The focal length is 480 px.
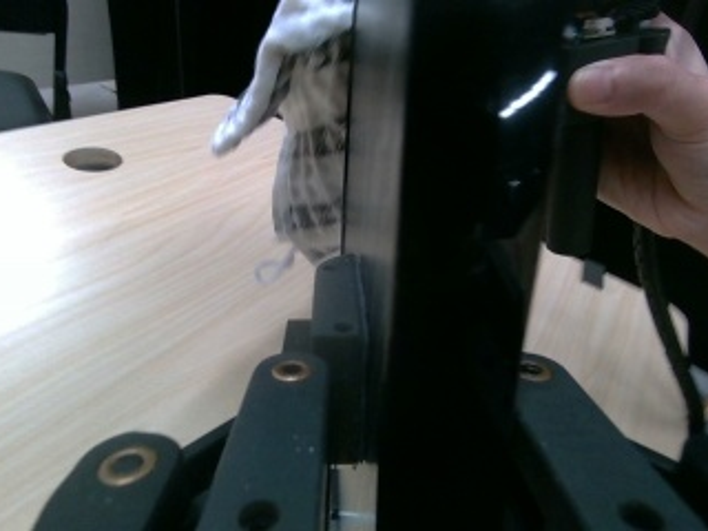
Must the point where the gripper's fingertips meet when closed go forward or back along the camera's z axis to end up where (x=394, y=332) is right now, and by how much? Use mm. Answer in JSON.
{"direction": "back", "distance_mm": 54}

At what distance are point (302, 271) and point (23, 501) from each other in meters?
0.224

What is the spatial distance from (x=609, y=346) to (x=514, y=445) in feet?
1.222

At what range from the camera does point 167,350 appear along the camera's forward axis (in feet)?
0.919

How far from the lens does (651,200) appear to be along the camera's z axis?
23.9 centimetres

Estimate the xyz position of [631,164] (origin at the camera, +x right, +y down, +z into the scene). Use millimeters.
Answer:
(136, -49, 240)

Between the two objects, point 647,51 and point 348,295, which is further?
point 647,51

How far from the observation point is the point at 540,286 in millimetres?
438

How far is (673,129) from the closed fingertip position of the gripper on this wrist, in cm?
16.3

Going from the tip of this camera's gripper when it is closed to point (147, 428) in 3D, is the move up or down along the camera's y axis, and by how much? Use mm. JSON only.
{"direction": "down", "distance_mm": 81}

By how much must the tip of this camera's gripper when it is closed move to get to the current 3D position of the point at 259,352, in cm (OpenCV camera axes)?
(-6.4, 5.2, 18.5)

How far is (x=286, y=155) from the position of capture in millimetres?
221

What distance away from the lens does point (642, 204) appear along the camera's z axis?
243mm

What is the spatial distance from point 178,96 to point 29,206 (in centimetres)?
124.1

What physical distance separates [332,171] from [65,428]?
0.179m

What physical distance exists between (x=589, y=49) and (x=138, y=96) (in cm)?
147.2

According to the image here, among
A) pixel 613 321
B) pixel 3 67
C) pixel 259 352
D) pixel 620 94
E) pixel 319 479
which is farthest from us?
pixel 3 67

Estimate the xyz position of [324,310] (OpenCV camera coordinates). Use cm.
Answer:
(-0.6, 0.8, 8.9)

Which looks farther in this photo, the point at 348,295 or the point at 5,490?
the point at 5,490

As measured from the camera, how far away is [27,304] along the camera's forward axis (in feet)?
0.925

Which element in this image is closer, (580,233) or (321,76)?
(321,76)

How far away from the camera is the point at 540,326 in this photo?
0.389 metres

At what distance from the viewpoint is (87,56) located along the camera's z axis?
5.025 ft

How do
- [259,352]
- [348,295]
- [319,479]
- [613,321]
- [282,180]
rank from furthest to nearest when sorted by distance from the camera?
[613,321]
[259,352]
[282,180]
[348,295]
[319,479]

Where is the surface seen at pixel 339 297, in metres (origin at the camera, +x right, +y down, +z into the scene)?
(-0.003, 0.006, 0.094)

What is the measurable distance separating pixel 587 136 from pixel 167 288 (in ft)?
0.871

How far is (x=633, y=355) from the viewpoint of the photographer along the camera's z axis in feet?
1.277
